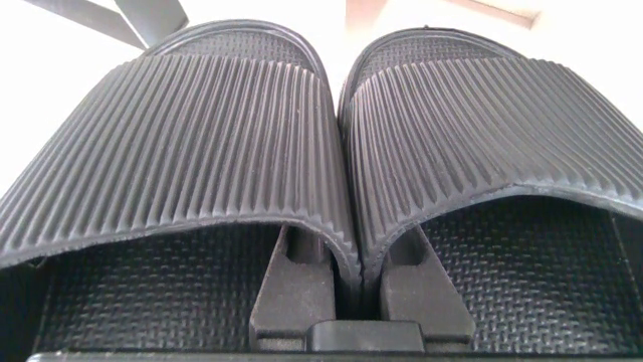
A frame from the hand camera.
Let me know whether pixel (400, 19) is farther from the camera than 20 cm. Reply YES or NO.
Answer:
YES
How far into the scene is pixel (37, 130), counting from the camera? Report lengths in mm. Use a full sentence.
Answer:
Relative to the camera, pixel (37, 130) sits at a depth of 720 mm.
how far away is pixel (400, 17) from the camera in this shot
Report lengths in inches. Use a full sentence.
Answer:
In camera coordinates, pixel (400, 17) has a depth of 14.2 in.
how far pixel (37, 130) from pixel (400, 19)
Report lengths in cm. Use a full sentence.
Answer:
The estimated distance from pixel (400, 19) to pixel (37, 130) is 80.1 cm.
